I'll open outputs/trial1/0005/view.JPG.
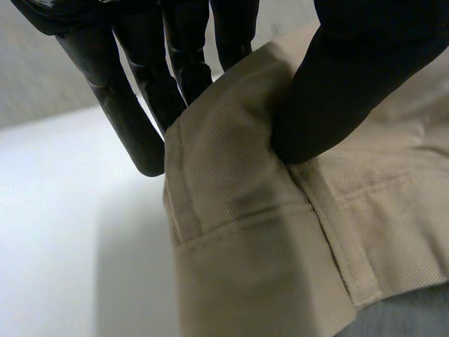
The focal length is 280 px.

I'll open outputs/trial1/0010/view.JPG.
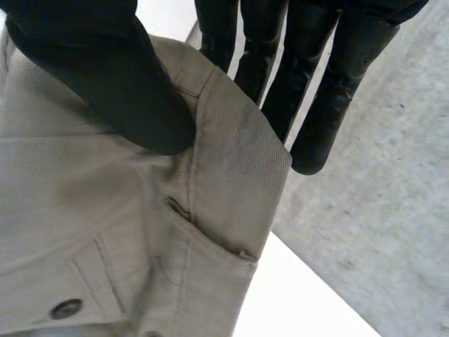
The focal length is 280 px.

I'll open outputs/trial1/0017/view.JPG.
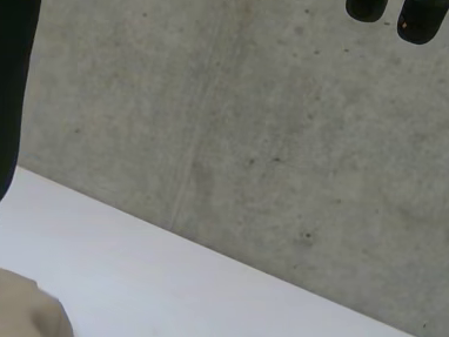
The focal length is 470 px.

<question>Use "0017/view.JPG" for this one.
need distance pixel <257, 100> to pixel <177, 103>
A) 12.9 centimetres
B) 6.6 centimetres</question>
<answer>A) 12.9 centimetres</answer>
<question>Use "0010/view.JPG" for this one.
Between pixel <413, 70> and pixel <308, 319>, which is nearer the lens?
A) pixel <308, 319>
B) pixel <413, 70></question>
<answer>A) pixel <308, 319></answer>
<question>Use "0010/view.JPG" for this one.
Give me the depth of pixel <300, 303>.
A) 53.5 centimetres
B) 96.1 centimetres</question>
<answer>A) 53.5 centimetres</answer>
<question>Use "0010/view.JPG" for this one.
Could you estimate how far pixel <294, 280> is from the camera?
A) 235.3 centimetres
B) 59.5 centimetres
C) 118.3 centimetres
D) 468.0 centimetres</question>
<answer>B) 59.5 centimetres</answer>
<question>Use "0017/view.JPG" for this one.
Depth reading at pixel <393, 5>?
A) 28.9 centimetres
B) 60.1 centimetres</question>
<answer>B) 60.1 centimetres</answer>
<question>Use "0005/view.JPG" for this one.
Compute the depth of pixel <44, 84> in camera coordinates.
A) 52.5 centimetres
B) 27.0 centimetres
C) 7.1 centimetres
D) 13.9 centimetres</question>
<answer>A) 52.5 centimetres</answer>
